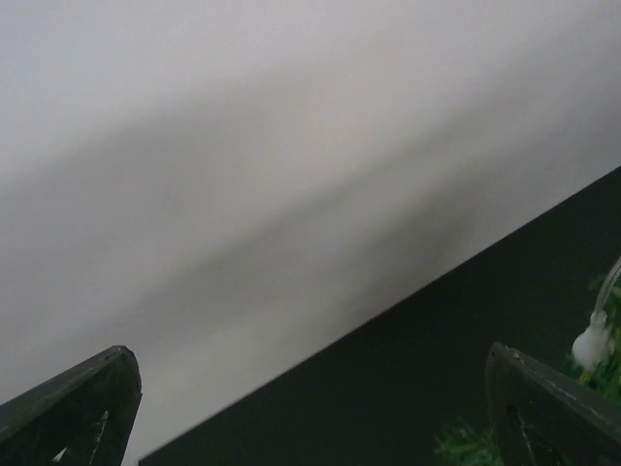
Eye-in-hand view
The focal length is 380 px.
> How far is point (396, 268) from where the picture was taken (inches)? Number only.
18.3
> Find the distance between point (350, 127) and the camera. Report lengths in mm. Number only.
307
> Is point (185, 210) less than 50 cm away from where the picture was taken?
yes
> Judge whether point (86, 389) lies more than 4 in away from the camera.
no
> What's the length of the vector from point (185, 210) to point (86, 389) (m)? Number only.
0.222
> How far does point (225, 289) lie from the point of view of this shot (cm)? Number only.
35.5
